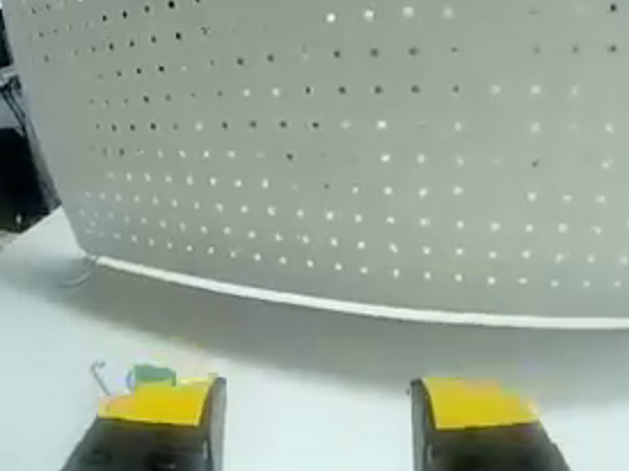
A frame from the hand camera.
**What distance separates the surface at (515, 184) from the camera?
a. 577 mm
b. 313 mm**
b

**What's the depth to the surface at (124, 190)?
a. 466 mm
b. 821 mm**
a

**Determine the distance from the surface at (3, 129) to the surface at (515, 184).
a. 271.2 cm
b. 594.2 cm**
a

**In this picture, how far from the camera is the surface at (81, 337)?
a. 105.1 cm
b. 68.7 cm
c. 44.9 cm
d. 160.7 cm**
c

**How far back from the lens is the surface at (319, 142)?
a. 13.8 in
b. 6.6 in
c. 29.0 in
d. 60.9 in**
a

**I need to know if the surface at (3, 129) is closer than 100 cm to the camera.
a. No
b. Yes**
a

